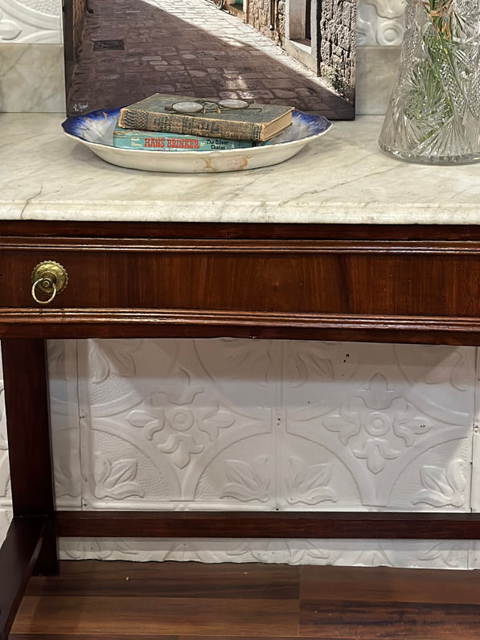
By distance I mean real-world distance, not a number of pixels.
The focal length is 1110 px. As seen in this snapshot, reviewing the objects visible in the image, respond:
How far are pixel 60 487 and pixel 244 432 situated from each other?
391 mm

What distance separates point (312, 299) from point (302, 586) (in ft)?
2.75

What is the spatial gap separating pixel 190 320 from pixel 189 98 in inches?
16.6

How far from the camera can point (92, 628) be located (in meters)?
2.08

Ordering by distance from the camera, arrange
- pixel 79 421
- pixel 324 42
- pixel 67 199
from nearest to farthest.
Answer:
pixel 67 199 → pixel 324 42 → pixel 79 421

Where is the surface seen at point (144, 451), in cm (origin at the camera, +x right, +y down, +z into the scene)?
(-19, 26, 221)

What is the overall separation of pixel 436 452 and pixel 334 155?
0.72 m

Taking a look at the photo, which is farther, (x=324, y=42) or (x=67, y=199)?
(x=324, y=42)

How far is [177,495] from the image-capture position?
2.24 metres

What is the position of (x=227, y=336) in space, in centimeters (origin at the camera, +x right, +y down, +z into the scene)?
(-2, 2, 158)

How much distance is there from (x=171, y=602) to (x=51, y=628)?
9.1 inches

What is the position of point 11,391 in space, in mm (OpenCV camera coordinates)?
(-432, 134, 2120)

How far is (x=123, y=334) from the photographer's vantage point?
160 cm

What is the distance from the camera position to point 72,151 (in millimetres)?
1742

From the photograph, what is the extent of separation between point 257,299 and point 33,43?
696 millimetres

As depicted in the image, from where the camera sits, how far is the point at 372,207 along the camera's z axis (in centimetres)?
149

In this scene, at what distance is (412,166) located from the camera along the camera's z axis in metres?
1.66

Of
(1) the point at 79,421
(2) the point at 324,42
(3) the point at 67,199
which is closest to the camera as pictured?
(3) the point at 67,199

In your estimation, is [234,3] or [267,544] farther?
[267,544]

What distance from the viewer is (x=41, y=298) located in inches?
61.8

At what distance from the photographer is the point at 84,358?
2.15 m

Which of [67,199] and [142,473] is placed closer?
[67,199]

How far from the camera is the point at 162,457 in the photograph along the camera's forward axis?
222 cm
